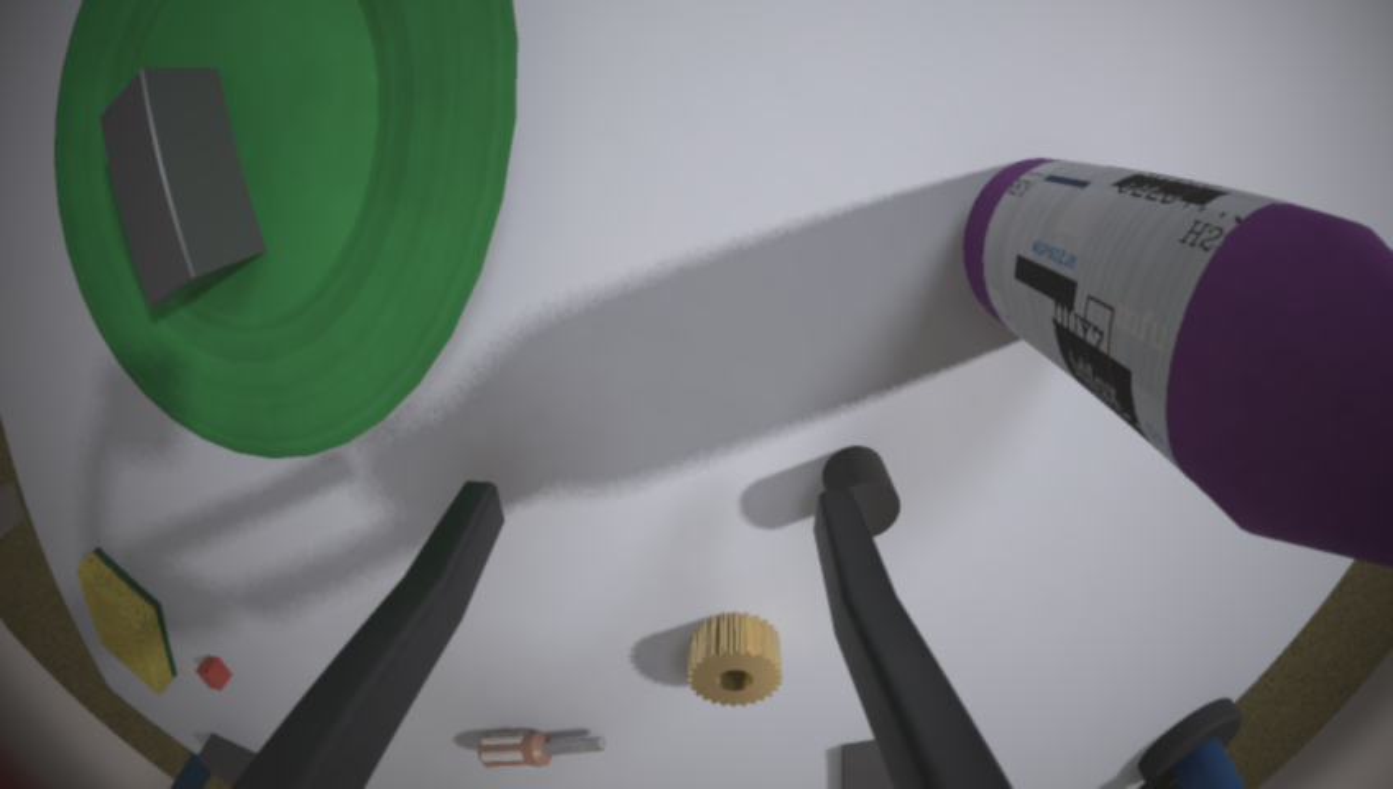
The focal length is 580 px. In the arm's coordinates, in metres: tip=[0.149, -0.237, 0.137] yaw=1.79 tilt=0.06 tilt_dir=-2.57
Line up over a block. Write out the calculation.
Block: pixel (179, 179)
Where the gripper would land: (678, 381)
Error right in the picture ≈ -0.149 m
Error up in the picture ≈ 0.078 m
Picture right, in the arm's axes = (cos(yaw), sin(yaw)) = (cos(1.79), sin(1.79)) = (-0.217, 0.976)
Picture up, in the arm's axes = (-sin(yaw), cos(yaw)) = (-0.976, -0.217)
Move = error right × picture right + error up × picture up = -0.149 × (-0.217, 0.976) + 0.078 × (-0.976, -0.217) = (-0.044, -0.162) m
Goal = tip + move = (0.149, -0.237) + (-0.044, -0.162) = (0.105, -0.399) m
Distance to move = √((-0.044)² + (-0.162)²) = 0.168 m
Lined up to begin with (within 0.02 m)? 0.168 ≥ 0.02, so no
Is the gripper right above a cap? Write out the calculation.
Cap: pixel (866, 484)
Where the gripper would land: (678, 381)
Error right in the picture ≈ 0.055 m
Error up in the picture ≈ -0.020 m
Picture right, in the arm's axes = (cos(yaw), sin(yaw)) = (cos(1.79), sin(1.79)) = (-0.217, 0.976)
Picture up, in the arm's axes = (-sin(yaw), cos(yaw)) = (-0.976, -0.217)
Move = error right × picture right + error up × picture up = 0.055 × (-0.217, 0.976) + (-0.020) × (-0.976, -0.217) = (0.008, 0.058) m
Goal = tip + move = (0.149, -0.237) + (0.008, 0.058) = (0.157, -0.179) m
Distance to move = √(0.008² + 0.058²) = 0.059 m
Lined up (within 0.02 m)? 0.059 ≥ 0.02, so no
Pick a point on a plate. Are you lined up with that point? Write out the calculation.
Plate: pixel (332, 196)
Where the gripper would land: (678, 381)
Error right in the picture ≈ -0.108 m
Error up in the picture ≈ 0.063 m
Picture right, in the arm's axes = (cos(yaw), sin(yaw)) = (cos(1.79), sin(1.79)) = (-0.217, 0.976)
Picture up, in the arm's axes = (-sin(yaw), cos(yaw)) = (-0.976, -0.217)
Move = error right × picture right + error up × picture up = -0.108 × (-0.217, 0.976) + 0.063 × (-0.976, -0.217) = (-0.038, -0.119) m
Goal = tip + move = (0.149, -0.237) + (-0.038, -0.119) = (0.111, -0.356) m
Distance to move = √((-0.038)² + (-0.119)²) = 0.125 m
Lined up (within 0.02 m)? 0.125 ≥ 0.02, so no
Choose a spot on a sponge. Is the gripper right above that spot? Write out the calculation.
Sponge: pixel (127, 620)
Where the gripper would land: (678, 381)
Error right in the picture ≈ -0.369 m
Error up in the picture ≈ -0.164 m
Picture right, in the arm's axes = (cos(yaw), sin(yaw)) = (cos(1.79), sin(1.79)) = (-0.217, 0.976)
Picture up, in the arm's axes = (-sin(yaw), cos(yaw)) = (-0.976, -0.217)
Move = error right × picture right + error up × picture up = -0.369 × (-0.217, 0.976) + (-0.164) × (-0.976, -0.217) = (0.240, -0.325) m
Goal = tip + move = (0.149, -0.237) + (0.240, -0.325) = (0.389, -0.562) m
Distance to move = √(0.240² + (-0.325)²) = 0.404 m
Lined up (within 0.02 m)? 0.404 ≥ 0.02, so no
